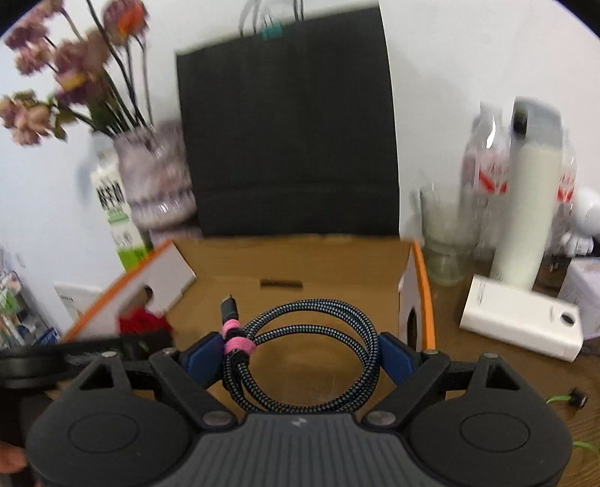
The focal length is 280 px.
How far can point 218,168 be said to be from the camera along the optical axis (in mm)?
315

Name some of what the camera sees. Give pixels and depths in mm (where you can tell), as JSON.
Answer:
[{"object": "box", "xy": [300, 259], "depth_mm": 334}, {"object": "white power bank", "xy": [521, 318], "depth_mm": 213}, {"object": "coiled braided cable", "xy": [304, 356]}, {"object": "white thermos", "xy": [525, 202], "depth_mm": 212}, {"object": "glass", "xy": [446, 240]}]

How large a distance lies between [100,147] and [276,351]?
0.575 metres

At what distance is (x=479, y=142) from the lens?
0.958 feet

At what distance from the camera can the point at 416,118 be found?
1.054 ft

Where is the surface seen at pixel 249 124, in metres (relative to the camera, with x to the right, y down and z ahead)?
(-0.059, -0.165, 0.281)

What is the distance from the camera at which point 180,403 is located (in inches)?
2.37

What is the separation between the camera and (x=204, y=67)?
0.252 metres

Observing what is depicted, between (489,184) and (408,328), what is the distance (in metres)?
0.229

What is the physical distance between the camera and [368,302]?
0.314 metres

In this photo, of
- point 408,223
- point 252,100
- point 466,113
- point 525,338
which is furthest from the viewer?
point 408,223

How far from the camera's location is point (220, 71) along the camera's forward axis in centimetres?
25.3

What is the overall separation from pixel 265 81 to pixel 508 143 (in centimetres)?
31.6

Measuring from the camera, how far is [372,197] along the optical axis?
28.3 cm

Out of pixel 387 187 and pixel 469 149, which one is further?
pixel 469 149

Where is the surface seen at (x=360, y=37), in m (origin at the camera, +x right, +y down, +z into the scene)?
(0.056, -0.222, 0.192)

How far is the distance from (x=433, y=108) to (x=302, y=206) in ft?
0.772

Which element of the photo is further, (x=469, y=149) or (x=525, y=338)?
(x=469, y=149)
